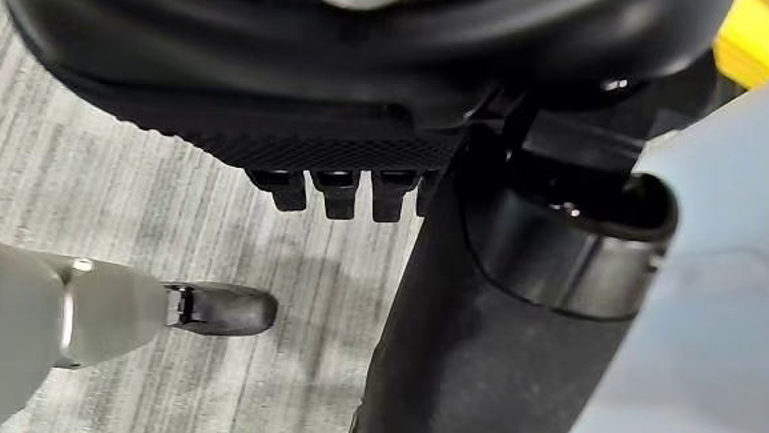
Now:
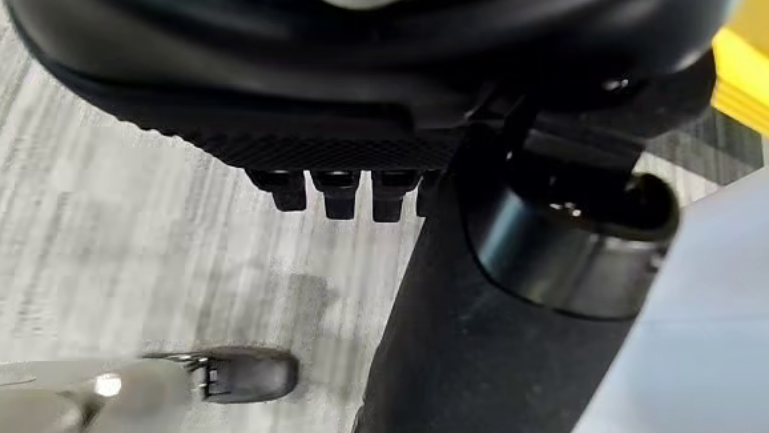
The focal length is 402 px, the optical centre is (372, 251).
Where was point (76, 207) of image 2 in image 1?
[71, 138]
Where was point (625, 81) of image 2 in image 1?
on the gripper
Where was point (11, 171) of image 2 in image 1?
[11, 102]
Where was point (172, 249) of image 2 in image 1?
[160, 186]
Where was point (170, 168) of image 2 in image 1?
hidden
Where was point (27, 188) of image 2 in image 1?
[25, 118]
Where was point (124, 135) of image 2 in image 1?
hidden
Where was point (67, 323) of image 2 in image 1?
[59, 248]
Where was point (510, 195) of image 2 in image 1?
on the gripper
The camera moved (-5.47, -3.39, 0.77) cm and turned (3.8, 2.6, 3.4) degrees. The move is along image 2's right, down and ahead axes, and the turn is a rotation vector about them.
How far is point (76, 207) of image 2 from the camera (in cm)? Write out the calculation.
Match in image 1: (71, 138)
Lens distortion: small
Corrected for the turn = (71, 138) rotated by (-3.8, -2.6, -3.4) degrees = (41, 182)
Shift in x = 41 - 76 = -35 px
Pixels from centre = 41 - 372 = -331 px
Depth = (focal length * move right - pixels from centre * move ahead) / shift = (402 * (-5.47) - (-331) * 0.77) / (-35) = (-2198.94 - (-254.87)) / (-35) = -1944.07 / (-35) = 55.5 cm
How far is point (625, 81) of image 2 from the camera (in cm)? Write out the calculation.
Match in image 1: it moves with the camera, so can't triangulate
Estimated depth: about 5.4 cm
